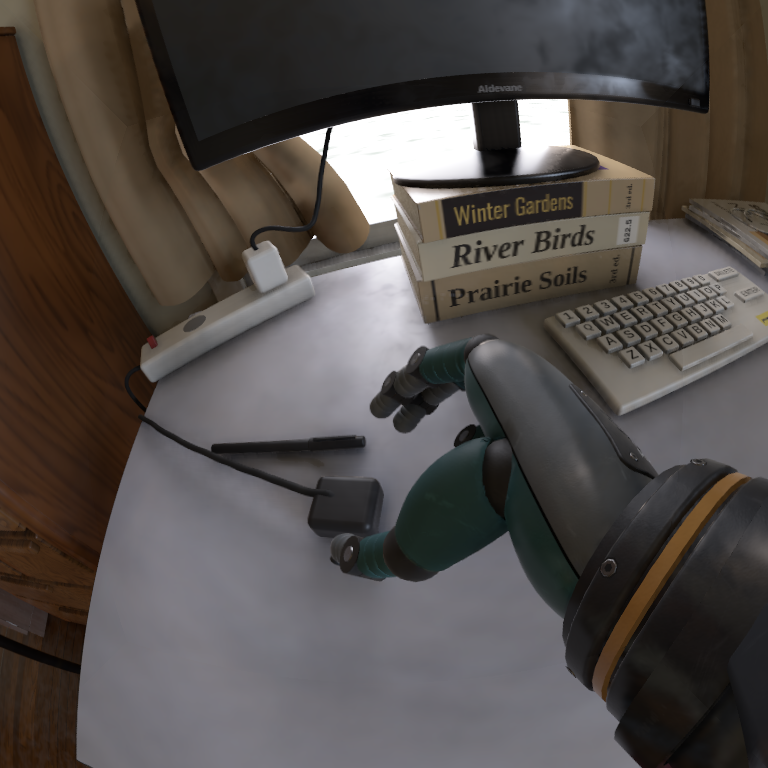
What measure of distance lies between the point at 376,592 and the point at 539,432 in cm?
17.1

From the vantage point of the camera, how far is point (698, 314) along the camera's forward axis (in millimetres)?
288

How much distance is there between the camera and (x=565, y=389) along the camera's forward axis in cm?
10.1

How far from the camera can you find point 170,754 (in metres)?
0.132

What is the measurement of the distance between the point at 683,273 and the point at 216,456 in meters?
0.560

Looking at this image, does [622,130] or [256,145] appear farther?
[622,130]

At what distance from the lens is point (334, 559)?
16.1 centimetres

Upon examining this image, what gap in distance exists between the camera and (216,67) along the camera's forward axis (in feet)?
0.703

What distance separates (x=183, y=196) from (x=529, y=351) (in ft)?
1.698

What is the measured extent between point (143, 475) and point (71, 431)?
0.762ft

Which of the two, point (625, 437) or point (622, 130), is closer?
point (625, 437)

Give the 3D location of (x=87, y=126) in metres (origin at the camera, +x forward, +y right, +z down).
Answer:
(0.317, -0.400, -0.348)

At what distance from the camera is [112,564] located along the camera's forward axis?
243 mm

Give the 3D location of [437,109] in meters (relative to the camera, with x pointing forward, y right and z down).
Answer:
(13.185, 2.278, -11.690)

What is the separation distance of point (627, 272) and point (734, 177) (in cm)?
49.5

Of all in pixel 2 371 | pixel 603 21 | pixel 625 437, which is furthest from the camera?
pixel 2 371

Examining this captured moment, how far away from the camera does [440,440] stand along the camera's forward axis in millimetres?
279

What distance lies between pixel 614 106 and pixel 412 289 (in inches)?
16.65

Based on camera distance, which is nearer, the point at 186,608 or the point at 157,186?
the point at 186,608

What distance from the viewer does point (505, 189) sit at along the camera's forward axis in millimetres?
287

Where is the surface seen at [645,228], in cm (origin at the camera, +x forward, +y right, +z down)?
(31.9, 28.2, -16.8)

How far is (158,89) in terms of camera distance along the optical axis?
32.1 centimetres

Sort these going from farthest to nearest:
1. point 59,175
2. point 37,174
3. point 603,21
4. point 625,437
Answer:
point 59,175 > point 37,174 > point 603,21 > point 625,437
